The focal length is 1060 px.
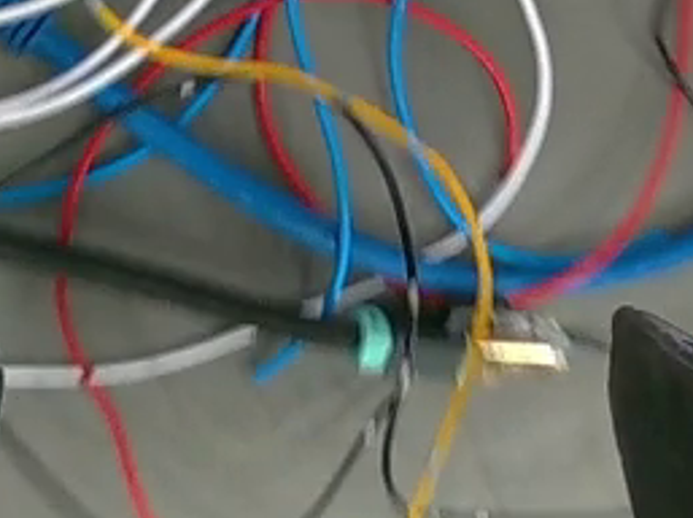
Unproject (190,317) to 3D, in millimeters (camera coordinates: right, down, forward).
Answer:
(-29, 11, 194)

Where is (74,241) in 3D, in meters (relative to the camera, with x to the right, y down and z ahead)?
(-0.048, -0.003, 0.183)

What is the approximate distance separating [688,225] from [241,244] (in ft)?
0.312

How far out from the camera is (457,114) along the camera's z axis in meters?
0.200

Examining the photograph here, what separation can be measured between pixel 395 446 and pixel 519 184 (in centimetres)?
5.8

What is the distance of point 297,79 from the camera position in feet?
0.596

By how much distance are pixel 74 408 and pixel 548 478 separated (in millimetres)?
101

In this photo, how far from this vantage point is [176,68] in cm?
18.0

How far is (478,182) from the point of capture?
0.205m

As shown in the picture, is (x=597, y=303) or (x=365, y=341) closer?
(x=365, y=341)

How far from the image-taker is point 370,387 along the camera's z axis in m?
0.210

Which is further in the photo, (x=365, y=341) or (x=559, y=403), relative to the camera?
(x=559, y=403)

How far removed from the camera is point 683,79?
0.702 feet

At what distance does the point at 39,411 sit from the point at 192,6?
79 millimetres

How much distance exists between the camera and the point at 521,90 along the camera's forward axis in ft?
0.667

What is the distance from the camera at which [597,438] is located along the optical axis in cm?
22.9

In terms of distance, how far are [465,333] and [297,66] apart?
6.0 centimetres

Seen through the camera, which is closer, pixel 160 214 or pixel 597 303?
pixel 160 214

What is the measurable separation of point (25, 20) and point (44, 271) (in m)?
0.045

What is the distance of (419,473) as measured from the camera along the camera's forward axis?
21.8cm

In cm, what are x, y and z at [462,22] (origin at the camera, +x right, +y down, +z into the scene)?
(2.1, -4.4, 19.6)
